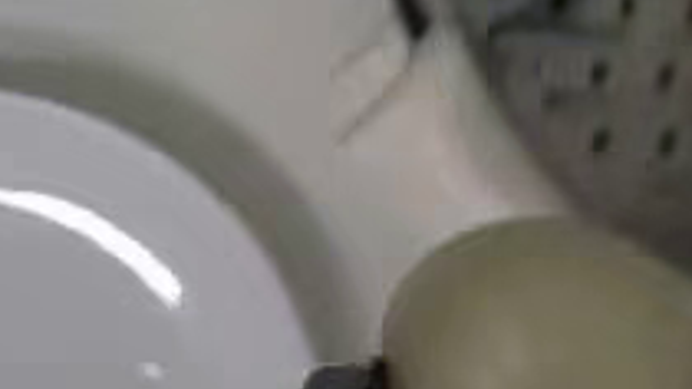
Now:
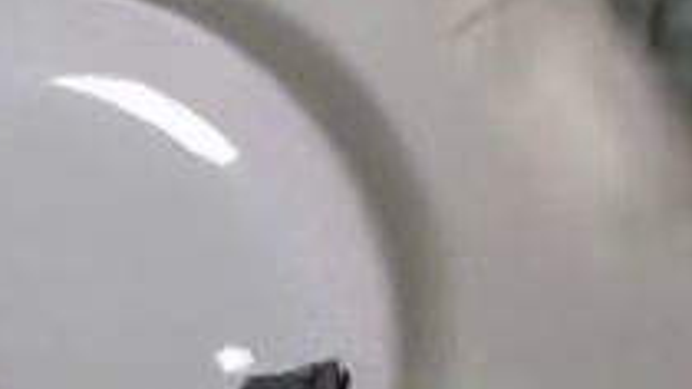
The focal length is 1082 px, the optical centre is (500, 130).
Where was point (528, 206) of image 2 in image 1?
[438, 245]
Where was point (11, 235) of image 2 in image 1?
out of view
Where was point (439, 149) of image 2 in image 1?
[343, 202]
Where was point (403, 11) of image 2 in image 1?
[290, 69]
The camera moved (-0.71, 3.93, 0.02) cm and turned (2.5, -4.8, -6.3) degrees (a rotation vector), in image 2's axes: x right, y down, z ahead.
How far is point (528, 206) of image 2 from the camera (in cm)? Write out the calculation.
In image 1: (438, 245)
Lens distortion: small
With the camera's turn undone = (438, 245) rotated by (-2.5, 4.8, 6.3) degrees = (514, 290)
Shift in y = 290 - 206 = 84 px
Pixels from centre = 290 - 130 = 160 px
Depth = (focal length * move down - pixels from centre * move ahead) / shift = (1082 * 3.93 - 160 * 0.02) / 84 = (4252.26 - 3.2) / 84 = 4249.06 / 84 = 50.6 cm
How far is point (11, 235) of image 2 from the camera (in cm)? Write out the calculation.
In image 1: out of view, so can't triangulate
Depth by eye: about 46.3 cm
